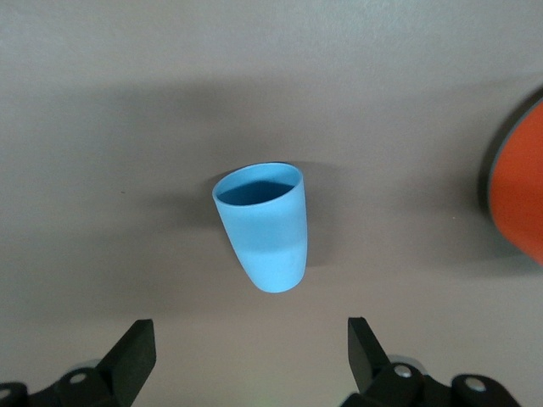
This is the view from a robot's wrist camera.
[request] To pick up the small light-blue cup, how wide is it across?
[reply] Around 0.071m.
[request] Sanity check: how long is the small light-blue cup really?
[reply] Around 0.122m.
